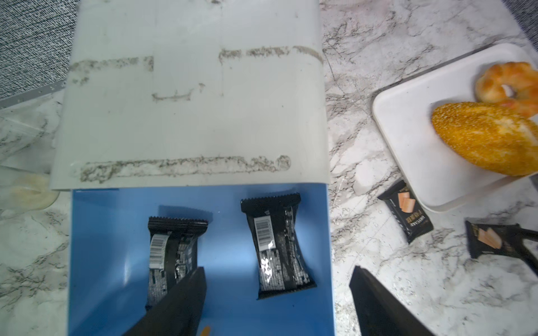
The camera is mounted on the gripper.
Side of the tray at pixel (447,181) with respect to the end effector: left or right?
Right.

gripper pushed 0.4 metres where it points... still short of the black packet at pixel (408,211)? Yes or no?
No.

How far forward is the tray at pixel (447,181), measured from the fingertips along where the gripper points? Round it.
8 inches.

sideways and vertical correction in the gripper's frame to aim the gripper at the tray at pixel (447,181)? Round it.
Right by 11 inches, down by 3 inches.

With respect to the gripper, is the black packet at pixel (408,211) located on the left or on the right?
Right.

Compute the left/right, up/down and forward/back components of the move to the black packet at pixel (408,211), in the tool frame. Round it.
Right by 8 inches, down by 4 inches, forward by 7 inches.

